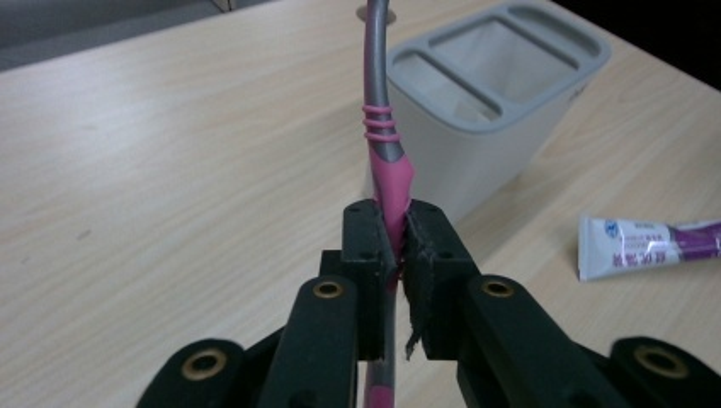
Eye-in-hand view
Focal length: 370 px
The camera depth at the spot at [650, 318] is 25 centimetres.
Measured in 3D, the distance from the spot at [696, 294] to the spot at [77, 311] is 41 centimetres.
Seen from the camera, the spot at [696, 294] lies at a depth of 27 centimetres.
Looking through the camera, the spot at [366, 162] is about 30 centimetres away.
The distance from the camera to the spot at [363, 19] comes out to 44 centimetres.
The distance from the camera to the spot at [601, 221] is 26 centimetres.
